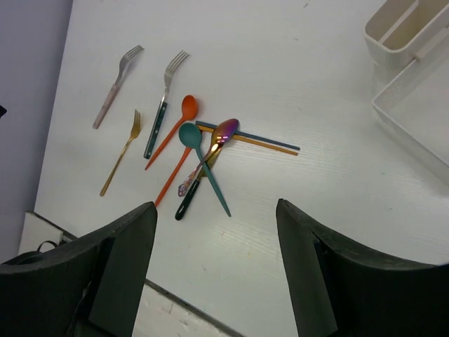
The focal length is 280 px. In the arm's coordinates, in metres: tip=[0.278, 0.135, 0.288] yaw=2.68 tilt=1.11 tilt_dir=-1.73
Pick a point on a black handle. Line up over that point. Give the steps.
Black handle: at (181, 210)
Where the gripper would land: (323, 209)
Gap right in the picture: about -0.236 m
Gap up in the picture: about 0.002 m
Picture right, in the arm's axes = (cos(yaw), sin(yaw)) = (cos(2.68), sin(2.68)) = (-0.895, 0.445)
Picture up, in the arm's axes = (-sin(yaw), cos(yaw)) = (-0.445, -0.895)
Move = gap right * picture right + gap up * picture up = -0.236 * (-0.895, 0.445) + 0.002 * (-0.445, -0.895) = (0.210, -0.107) m
Target = tip + move = (0.278, 0.135) + (0.210, -0.107) = (0.488, 0.028) m
Length of the move = sqrt(0.210^2 + (-0.107)^2) = 0.236 m
Lined up before moving (within 0.02 m)? 0.236 >= 0.02, so no
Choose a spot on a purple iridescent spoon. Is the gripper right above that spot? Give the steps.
Purple iridescent spoon: at (226, 129)
Where the gripper would land: (323, 209)
Gap right in the picture: about -0.136 m
Gap up in the picture: about 0.128 m
Picture right, in the arm's axes = (cos(yaw), sin(yaw)) = (cos(2.68), sin(2.68)) = (-0.895, 0.445)
Picture up, in the arm's axes = (-sin(yaw), cos(yaw)) = (-0.445, -0.895)
Move = gap right * picture right + gap up * picture up = -0.136 * (-0.895, 0.445) + 0.128 * (-0.445, -0.895) = (0.065, -0.175) m
Target = tip + move = (0.278, 0.135) + (0.065, -0.175) = (0.343, -0.040) m
Length of the move = sqrt(0.065^2 + (-0.175)^2) = 0.187 m
Lined up (within 0.02 m)? 0.187 >= 0.02, so no
